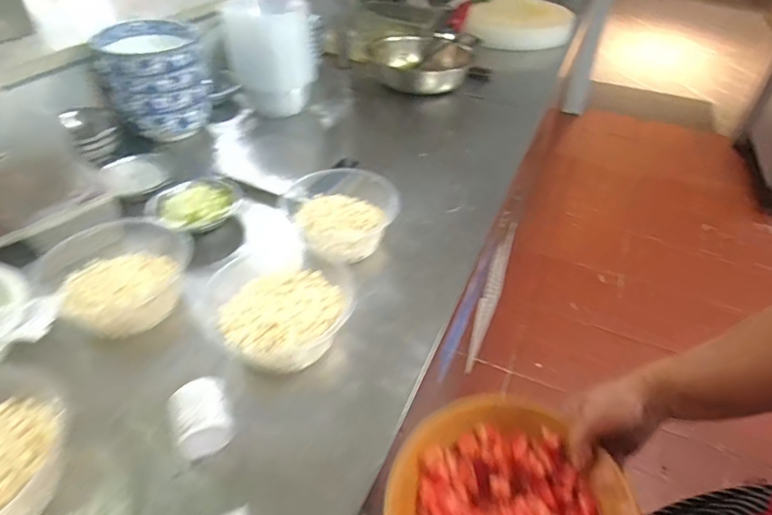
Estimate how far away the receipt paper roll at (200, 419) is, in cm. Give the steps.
Edge pixels: (189, 381), (210, 456)
Actual size ≈ 7.7 cm
Apparent size = √((210 - 189)² + (456 - 381)²) = 78 px
Focal length ≈ 470 px
Depth = focal length × actual size / apparent size = 470 × 7.7 / 78 = 46.4 cm
